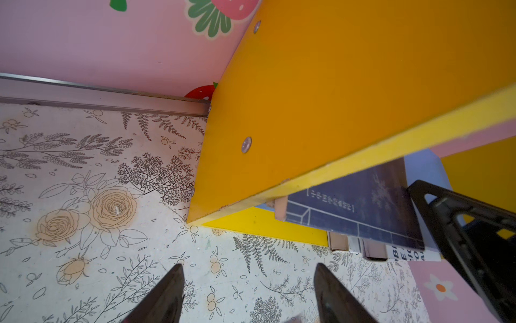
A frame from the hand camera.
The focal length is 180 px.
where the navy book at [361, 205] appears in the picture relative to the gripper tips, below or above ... above
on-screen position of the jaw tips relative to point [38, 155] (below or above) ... below
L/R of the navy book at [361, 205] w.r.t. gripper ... right
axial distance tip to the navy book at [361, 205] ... 4.6 cm
